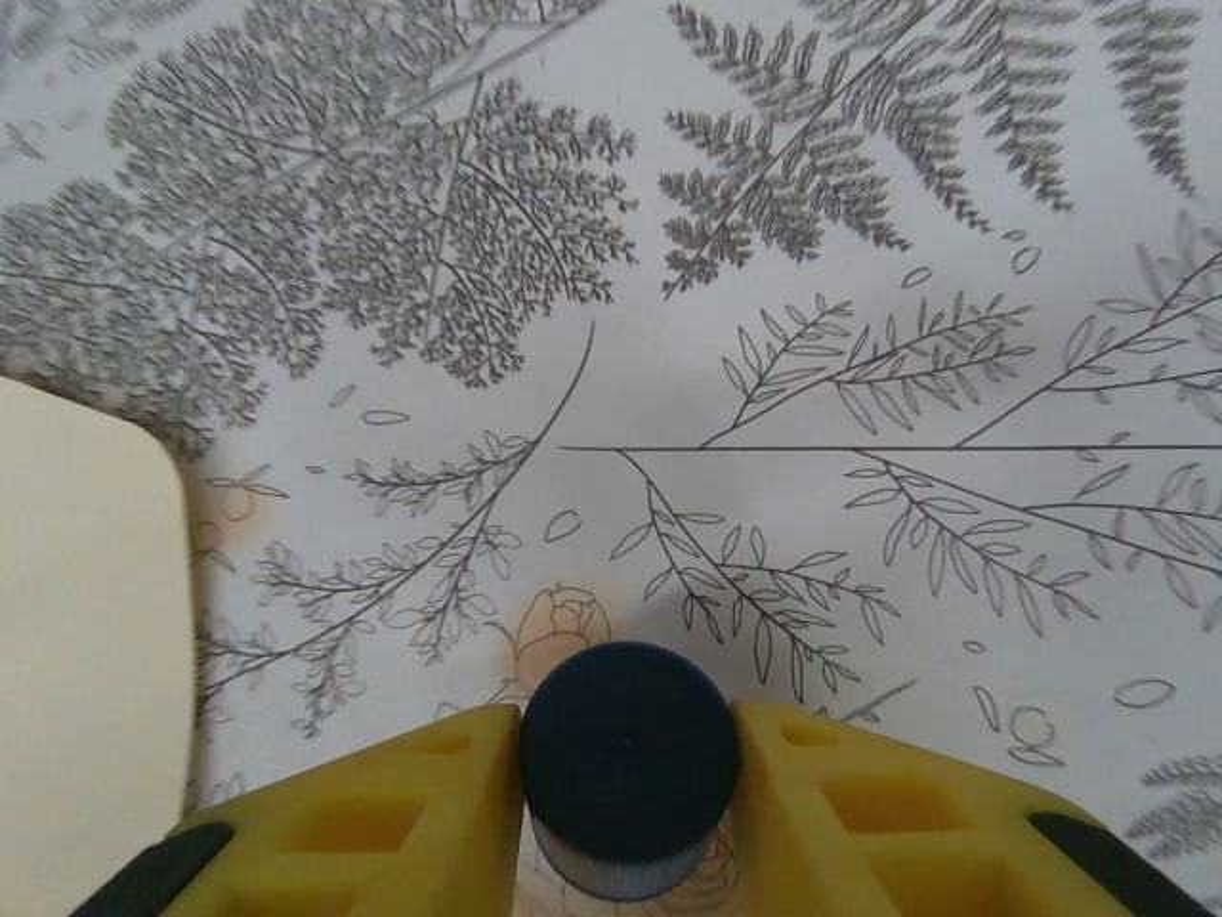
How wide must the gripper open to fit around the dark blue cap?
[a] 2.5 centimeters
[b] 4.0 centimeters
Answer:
[a] 2.5 centimeters
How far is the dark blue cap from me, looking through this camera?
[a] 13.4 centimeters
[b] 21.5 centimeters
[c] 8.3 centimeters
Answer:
[c] 8.3 centimeters
